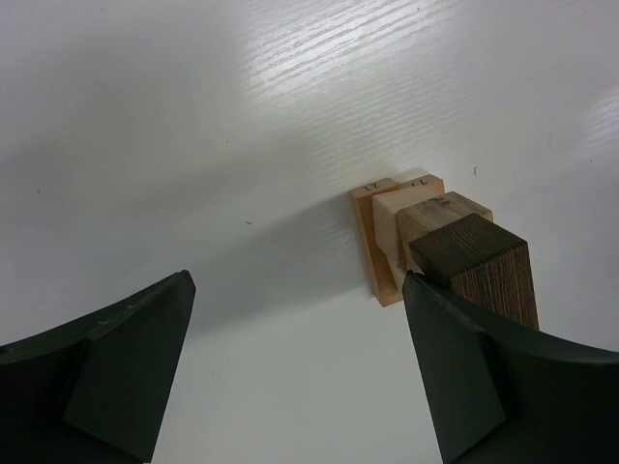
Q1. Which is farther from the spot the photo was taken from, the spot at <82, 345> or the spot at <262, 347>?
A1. The spot at <262, 347>.

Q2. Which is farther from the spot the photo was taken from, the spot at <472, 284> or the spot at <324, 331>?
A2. The spot at <324, 331>.

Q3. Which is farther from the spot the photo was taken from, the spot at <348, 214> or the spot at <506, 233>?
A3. The spot at <348, 214>.

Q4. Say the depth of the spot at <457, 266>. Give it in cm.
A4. About 12.6 cm.

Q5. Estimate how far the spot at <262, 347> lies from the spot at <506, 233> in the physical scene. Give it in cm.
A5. About 16.6 cm.

